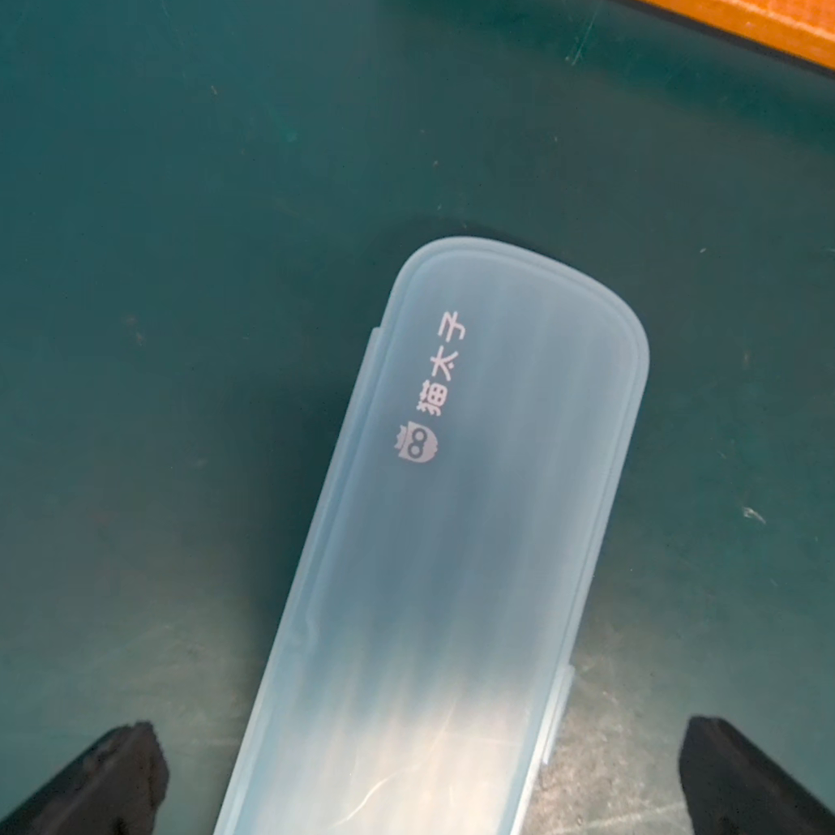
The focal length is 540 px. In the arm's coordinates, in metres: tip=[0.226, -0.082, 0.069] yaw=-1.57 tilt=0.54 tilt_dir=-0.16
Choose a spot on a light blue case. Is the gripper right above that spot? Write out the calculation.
Light blue case: at (463, 537)
Going straight down, the gripper lands at: (402, 626)
Offset right in the picture ≈ 0.018 m
Offset up in the picture ≈ 0.023 m
Picture right, in the arm's axes = (cos(yaw), sin(yaw)) = (cos(-1.57), sin(-1.57)) = (0.001, -1.000)
Picture up, in the arm's axes = (-sin(yaw), cos(yaw)) = (1.000, 0.001)
Move = offset right · picture right + offset up · picture up = 0.018 · (0.001, -1.000) + 0.023 · (1.000, 0.001) = (0.023, -0.018) m
New position = tip + move = (0.226, -0.082) + (0.023, -0.018) = (0.249, -0.100) m
Length of the move = √(0.023² + (-0.018)²) = 0.029 m
Lined up (within 0.02 m)? 0.029 ≥ 0.02, so no
